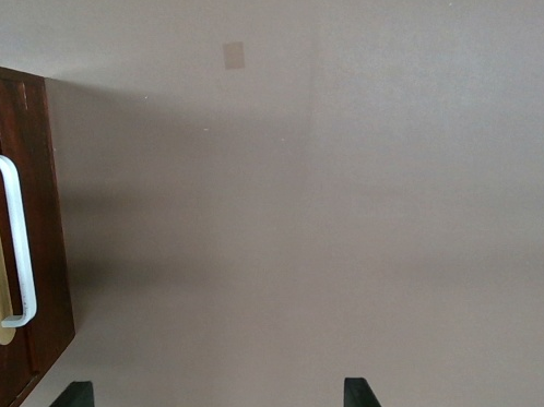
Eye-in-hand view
the surface at x=90, y=43 rearward offset from the surface at x=4, y=129 ... 8.1 cm
point-to-point distance the surface at x=459, y=87–the surface at x=519, y=226 ... 19.9 cm
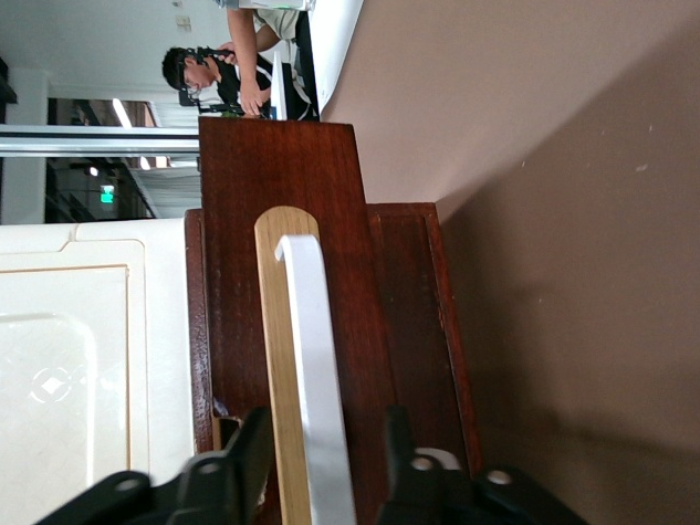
the surface at x=553, y=421 rearward offset from the surface at x=377, y=302 ... 3.7 cm
point-to-point distance the surface at x=510, y=366–the surface at x=377, y=302 ... 12.6 cm
